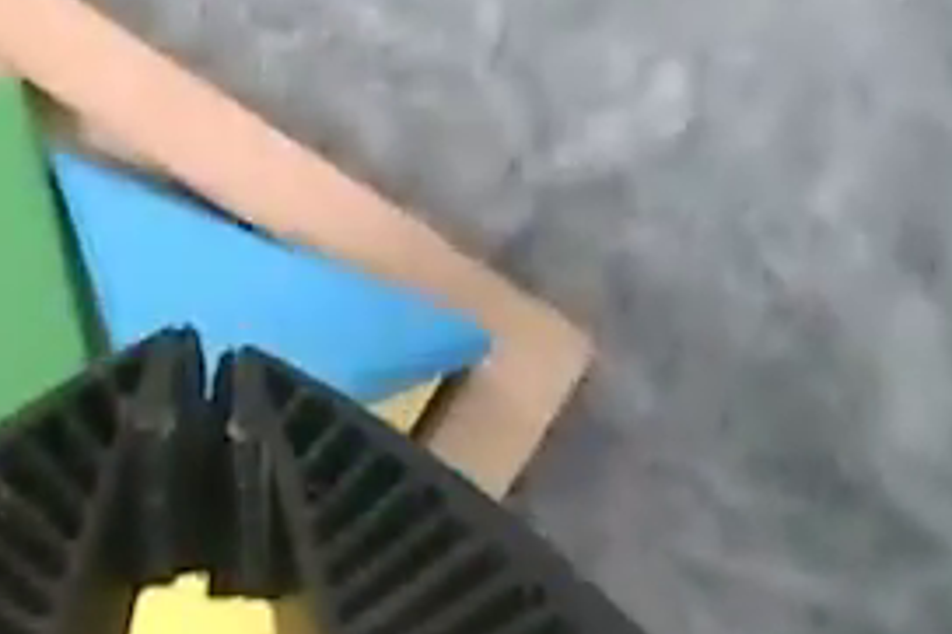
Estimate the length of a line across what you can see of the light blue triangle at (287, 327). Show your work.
Real span ≈ 3.9 cm
Endpoints: (75, 240), (431, 387)
Apparent span = √((431 − 75)² + (387 − 240)²) = 385 px
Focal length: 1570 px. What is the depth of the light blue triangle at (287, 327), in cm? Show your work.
Distance from the camera = focal length × real span / apparent span = 1570 × 3.9 / 385 = 15.9 cm
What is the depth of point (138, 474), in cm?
11.3
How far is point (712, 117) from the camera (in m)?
0.176
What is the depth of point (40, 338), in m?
0.158
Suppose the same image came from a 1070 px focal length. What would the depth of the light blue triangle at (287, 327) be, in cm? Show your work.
Distance from the camera = focal length × real span / apparent span = 1070 × 3.9 / 385 = 10.8 cm
